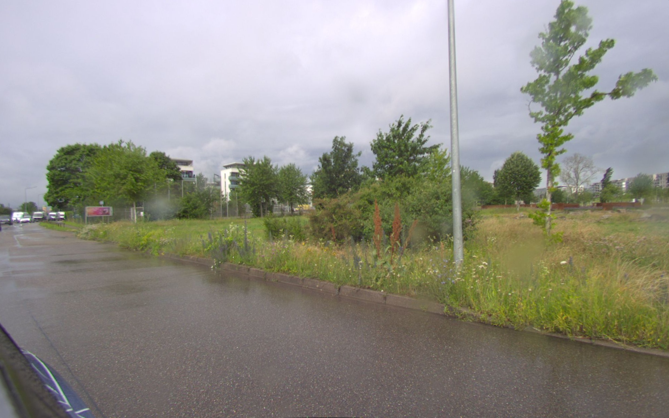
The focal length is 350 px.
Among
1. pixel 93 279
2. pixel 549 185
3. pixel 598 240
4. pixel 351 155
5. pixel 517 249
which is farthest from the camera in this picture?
pixel 351 155

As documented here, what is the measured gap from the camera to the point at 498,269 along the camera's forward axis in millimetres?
6776

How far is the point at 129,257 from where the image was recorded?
15550 millimetres

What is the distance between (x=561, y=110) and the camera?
7363mm

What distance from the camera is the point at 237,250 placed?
9.68m

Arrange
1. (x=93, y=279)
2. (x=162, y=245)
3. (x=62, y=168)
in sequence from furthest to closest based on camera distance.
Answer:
1. (x=62, y=168)
2. (x=162, y=245)
3. (x=93, y=279)

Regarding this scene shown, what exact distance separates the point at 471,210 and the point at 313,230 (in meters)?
4.66

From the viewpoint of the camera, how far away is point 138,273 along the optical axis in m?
14.7

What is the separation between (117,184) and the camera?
31189mm

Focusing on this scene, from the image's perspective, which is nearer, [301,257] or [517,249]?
[517,249]

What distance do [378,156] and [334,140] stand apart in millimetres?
22880

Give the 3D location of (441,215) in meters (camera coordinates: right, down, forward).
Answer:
(2.70, 0.17, 8.36)

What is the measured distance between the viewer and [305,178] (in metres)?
67.1

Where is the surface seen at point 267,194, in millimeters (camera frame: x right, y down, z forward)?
(-8750, -1834, 48746)

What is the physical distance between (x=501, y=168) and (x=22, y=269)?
47329mm

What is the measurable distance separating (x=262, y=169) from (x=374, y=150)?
1367 inches

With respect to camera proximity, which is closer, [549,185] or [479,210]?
[549,185]

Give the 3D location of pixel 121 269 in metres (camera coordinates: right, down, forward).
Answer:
(-5.69, 1.65, 9.53)

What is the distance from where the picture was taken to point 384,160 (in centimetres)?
1670

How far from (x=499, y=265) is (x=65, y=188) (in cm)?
7274

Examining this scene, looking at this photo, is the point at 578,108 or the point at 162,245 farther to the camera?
the point at 162,245

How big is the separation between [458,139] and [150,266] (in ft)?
42.7

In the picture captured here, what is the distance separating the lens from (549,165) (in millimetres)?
7489
